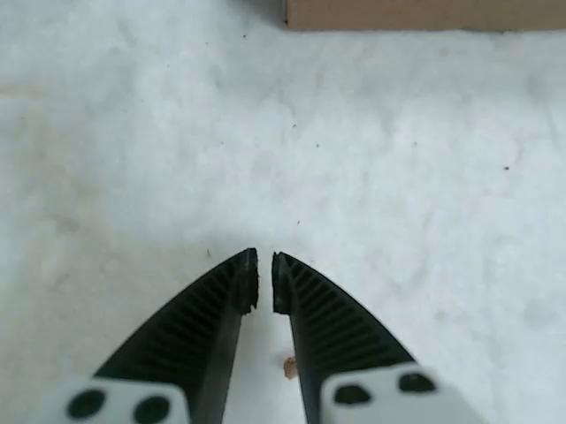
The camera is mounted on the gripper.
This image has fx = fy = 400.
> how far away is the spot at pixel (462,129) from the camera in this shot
Around 140 millimetres.
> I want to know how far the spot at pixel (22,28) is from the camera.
About 150 millimetres from the camera.
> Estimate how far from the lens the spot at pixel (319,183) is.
Maybe 140 millimetres.
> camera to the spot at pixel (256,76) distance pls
Roughly 145 millimetres from the viewpoint.
